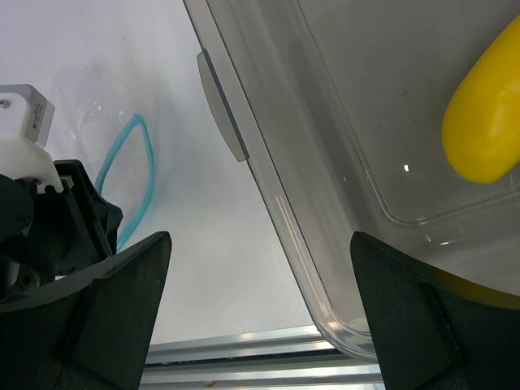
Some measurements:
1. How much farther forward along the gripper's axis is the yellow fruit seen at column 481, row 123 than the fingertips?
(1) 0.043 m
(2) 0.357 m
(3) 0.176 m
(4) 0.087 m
(4)
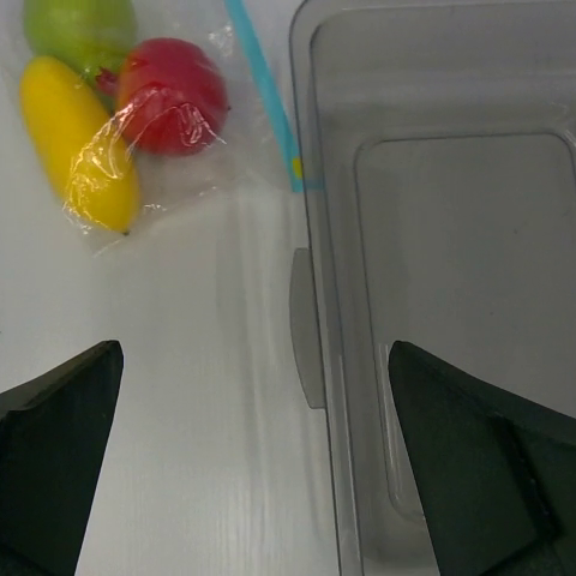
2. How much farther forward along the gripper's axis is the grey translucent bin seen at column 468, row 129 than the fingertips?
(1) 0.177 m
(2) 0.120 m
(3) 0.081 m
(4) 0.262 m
(4)
